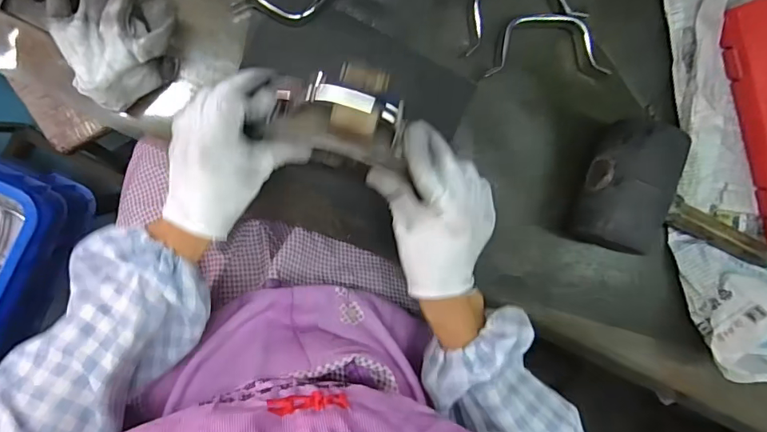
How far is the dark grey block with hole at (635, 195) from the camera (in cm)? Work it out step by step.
Edges: (654, 120), (605, 248)
Real size ≈ 12.8 cm
Size in pixels = √((654 − 605)² + (248 − 120)²) = 137 px
Focal length ≈ 470 px
Depth = focal length × real size ÷ size in pixels = 470 × 12.8 ÷ 137 = 43.9 cm
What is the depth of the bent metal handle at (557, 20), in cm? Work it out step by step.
Edges: (482, 76), (612, 74)
Real size ≈ 12.3 cm
Size in pixels = √((612 − 482)² + (76 − 74)²) = 130 px
Depth = focal length × real size ÷ size in pixels = 470 × 12.3 ÷ 130 = 44.5 cm
